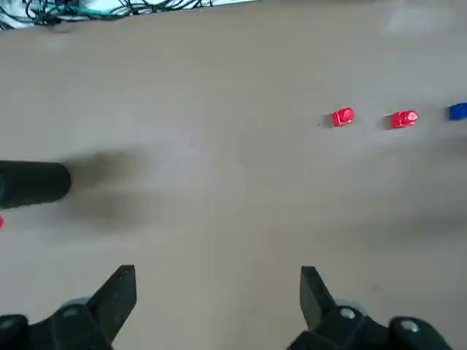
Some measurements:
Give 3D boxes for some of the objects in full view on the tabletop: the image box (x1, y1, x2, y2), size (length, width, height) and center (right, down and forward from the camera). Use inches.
red toy block: [332, 108, 355, 126], [1.5, 1.4, 1.5], [9.5, -5.0, 24.7] in

